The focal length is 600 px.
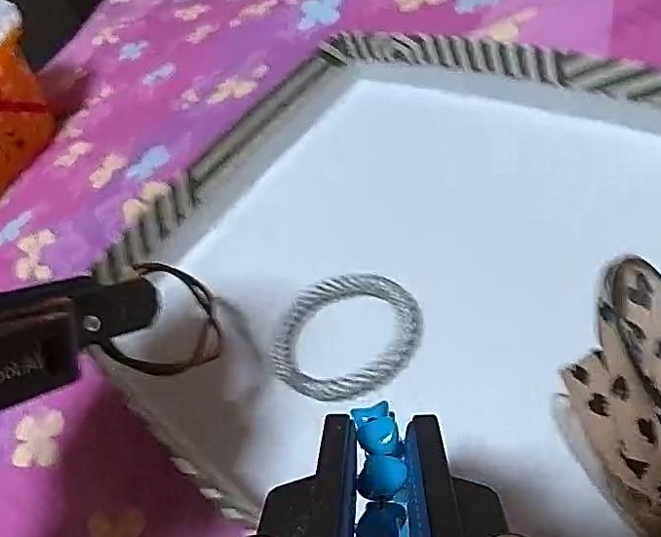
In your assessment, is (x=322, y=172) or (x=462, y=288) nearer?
(x=462, y=288)

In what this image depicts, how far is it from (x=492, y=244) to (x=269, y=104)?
0.511 feet

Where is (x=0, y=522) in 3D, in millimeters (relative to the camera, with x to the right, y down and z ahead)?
(-169, 127, 252)

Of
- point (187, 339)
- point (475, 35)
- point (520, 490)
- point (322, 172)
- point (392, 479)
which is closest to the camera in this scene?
point (392, 479)

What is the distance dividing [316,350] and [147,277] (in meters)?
0.115

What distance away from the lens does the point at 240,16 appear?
0.562 metres

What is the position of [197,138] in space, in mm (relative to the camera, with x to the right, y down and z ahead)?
(-94, -91, 411)

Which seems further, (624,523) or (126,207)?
(126,207)

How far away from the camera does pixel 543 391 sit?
0.186m

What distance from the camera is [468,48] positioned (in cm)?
27.9

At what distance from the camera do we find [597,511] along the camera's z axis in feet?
0.504

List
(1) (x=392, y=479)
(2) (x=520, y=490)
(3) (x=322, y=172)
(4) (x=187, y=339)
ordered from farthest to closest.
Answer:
(3) (x=322, y=172) > (4) (x=187, y=339) > (2) (x=520, y=490) > (1) (x=392, y=479)

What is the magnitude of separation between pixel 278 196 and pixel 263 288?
2.48 inches

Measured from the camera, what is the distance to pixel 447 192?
0.266 metres

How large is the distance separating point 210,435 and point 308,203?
12.8 centimetres

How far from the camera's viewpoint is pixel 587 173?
0.777 feet

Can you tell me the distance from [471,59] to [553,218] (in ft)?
0.335

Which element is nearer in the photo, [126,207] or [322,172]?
[322,172]

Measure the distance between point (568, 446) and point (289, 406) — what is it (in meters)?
0.106

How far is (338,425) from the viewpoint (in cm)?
11.8

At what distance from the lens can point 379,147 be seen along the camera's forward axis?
0.308 metres

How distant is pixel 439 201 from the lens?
26.4 centimetres

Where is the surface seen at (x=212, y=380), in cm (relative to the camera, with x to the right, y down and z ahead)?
(-5.1, 4.8, 25.2)
